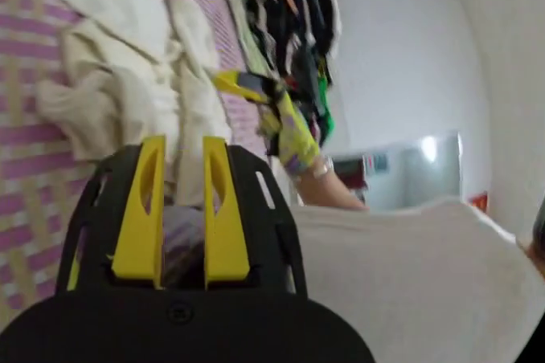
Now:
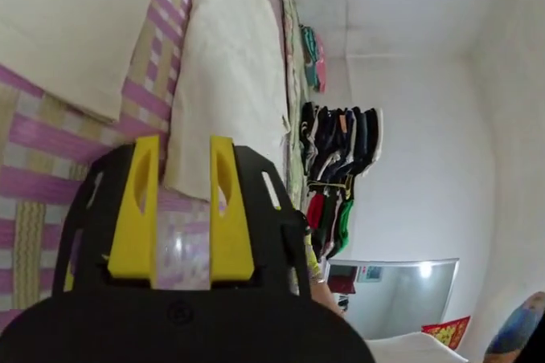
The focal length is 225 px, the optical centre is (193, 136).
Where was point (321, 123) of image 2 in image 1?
[270, 11]
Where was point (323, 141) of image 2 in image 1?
[277, 28]
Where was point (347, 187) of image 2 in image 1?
[322, 72]
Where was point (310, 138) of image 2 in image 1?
[261, 27]
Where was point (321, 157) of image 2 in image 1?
[281, 46]
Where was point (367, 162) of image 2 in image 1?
[330, 36]
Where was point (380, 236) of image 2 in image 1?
[373, 119]
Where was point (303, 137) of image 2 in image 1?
[254, 28]
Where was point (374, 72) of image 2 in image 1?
out of view
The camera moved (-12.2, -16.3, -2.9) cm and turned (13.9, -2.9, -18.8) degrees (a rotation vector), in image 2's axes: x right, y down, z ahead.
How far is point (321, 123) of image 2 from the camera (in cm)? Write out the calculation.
In image 1: (270, 11)
Lens distortion: too large to triangulate
Estimated depth ≈ 118.8 cm
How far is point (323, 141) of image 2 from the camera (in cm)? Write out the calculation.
In image 1: (277, 28)
Lens distortion: too large to triangulate
Estimated depth ≈ 116.5 cm
